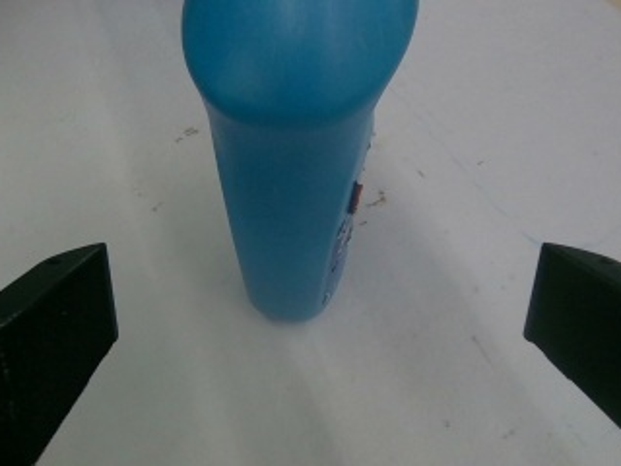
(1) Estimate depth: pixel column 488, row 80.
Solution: 0.304 metres.
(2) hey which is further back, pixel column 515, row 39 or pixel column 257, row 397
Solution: Pixel column 515, row 39.
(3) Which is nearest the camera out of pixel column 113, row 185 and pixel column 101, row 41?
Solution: Pixel column 113, row 185.
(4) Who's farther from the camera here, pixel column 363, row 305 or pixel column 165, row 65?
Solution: Pixel column 165, row 65.
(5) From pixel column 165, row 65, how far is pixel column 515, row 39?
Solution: 0.259 metres.
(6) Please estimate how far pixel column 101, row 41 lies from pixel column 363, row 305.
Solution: 0.275 metres.
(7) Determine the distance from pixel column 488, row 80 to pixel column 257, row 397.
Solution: 0.260 metres.
